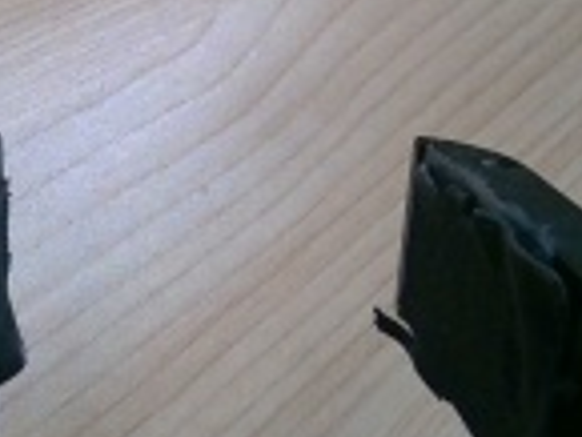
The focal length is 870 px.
distance camera the spot at pixel <363, 434>
I need it in centimetres. Digits only. 17.2
Tell me how far into the scene the spot at pixel <527, 138> sits, measured from the camera. I need it in centimetres. Digits only. 22.0
The spot at pixel <282, 194> vs the spot at pixel <186, 430>, which is nearer the lens? spot at pixel <186, 430>
